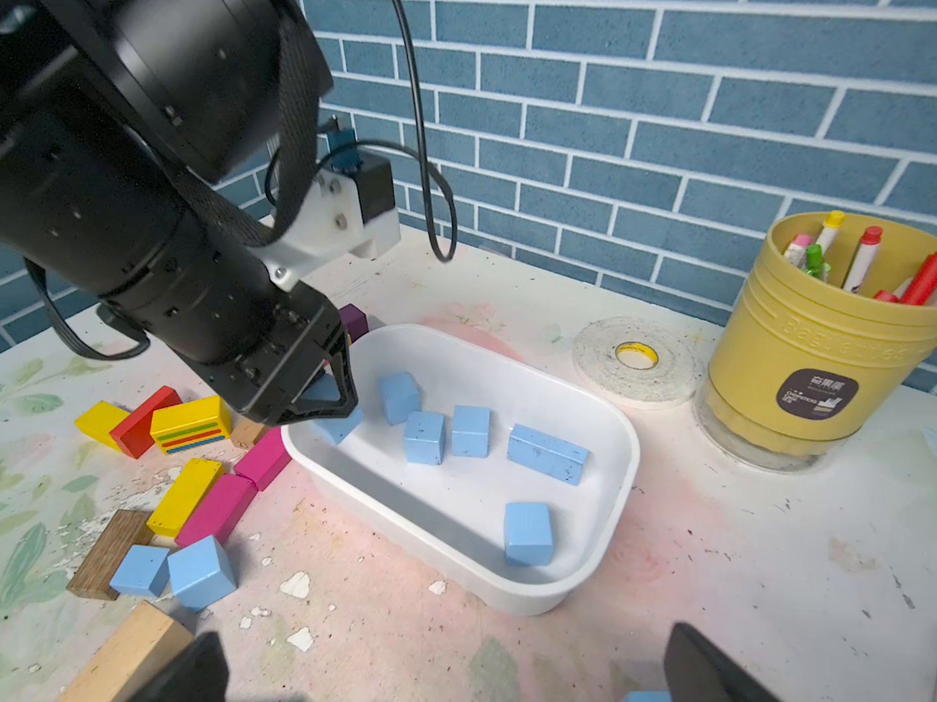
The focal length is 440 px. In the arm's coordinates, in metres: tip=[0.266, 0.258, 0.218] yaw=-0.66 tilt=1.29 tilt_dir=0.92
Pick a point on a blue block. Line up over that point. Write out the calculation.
Blue block: pixel (535, 450)
Spot straight below the gripper: below the picture
Offset right in the picture ≈ 0.073 m
Offset up in the picture ≈ 0.200 m
Picture right, in the arm's axes = (cos(yaw), sin(yaw)) = (cos(-0.66), sin(-0.66)) = (0.790, -0.613)
Picture up, in the arm's axes = (-sin(yaw), cos(yaw)) = (0.613, 0.790)
Move = offset right × picture right + offset up × picture up = 0.073 × (0.790, -0.613) + 0.200 × (0.613, 0.790) = (0.180, 0.113) m
Goal = tip + move = (0.266, 0.258) + (0.180, 0.113) = (0.446, 0.371) m
Length of the move = √(0.180² + 0.113²) = 0.213 m
Lined up before the move (within 0.02 m)? 0.213 ≥ 0.02, so no
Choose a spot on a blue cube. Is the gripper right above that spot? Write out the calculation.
Blue cube: pixel (526, 524)
Spot straight below the gripper: below the picture
Offset right in the picture ≈ 0.056 m
Offset up in the picture ≈ 0.135 m
Picture right, in the arm's axes = (cos(yaw), sin(yaw)) = (cos(-0.66), sin(-0.66)) = (0.790, -0.613)
Picture up, in the arm's axes = (-sin(yaw), cos(yaw)) = (0.613, 0.790)
Move = offset right × picture right + offset up × picture up = 0.056 × (0.790, -0.613) + 0.135 × (0.613, 0.790) = (0.127, 0.072) m
Goal = tip + move = (0.266, 0.258) + (0.127, 0.072) = (0.393, 0.330) m
Length of the move = √(0.127² + 0.072²) = 0.146 m
Lined up (within 0.02 m)? 0.146 ≥ 0.02, so no
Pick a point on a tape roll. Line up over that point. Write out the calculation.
Tape roll: pixel (618, 341)
Spot straight below the gripper: below the picture
Offset right in the picture ≈ 0.190 m
Offset up in the picture ≈ 0.356 m
Picture right, in the arm's axes = (cos(yaw), sin(yaw)) = (cos(-0.66), sin(-0.66)) = (0.790, -0.613)
Picture up, in the arm's axes = (-sin(yaw), cos(yaw)) = (0.613, 0.790)
Move = offset right × picture right + offset up × picture up = 0.190 × (0.790, -0.613) + 0.356 × (0.613, 0.790) = (0.368, 0.165) m
Goal = tip + move = (0.266, 0.258) + (0.368, 0.165) = (0.634, 0.423) m
Length of the move = √(0.368² + 0.165²) = 0.403 m
Lined up before the move (within 0.02 m)? 0.403 ≥ 0.02, so no
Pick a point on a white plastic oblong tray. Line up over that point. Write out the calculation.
White plastic oblong tray: pixel (438, 507)
Spot straight below the gripper: below the picture
Offset right in the picture ≈ -0.006 m
Offset up in the picture ≈ 0.168 m
Picture right, in the arm's axes = (cos(yaw), sin(yaw)) = (cos(-0.66), sin(-0.66)) = (0.790, -0.613)
Picture up, in the arm's axes = (-sin(yaw), cos(yaw)) = (0.613, 0.790)
Move = offset right × picture right + offset up × picture up = -0.006 × (0.790, -0.613) + 0.168 × (0.613, 0.790) = (0.098, 0.136) m
Goal = tip + move = (0.266, 0.258) + (0.098, 0.136) = (0.364, 0.394) m
Length of the move = √(0.098² + 0.136²) = 0.168 m
Lined up before the move (within 0.02 m)? 0.168 ≥ 0.02, so no
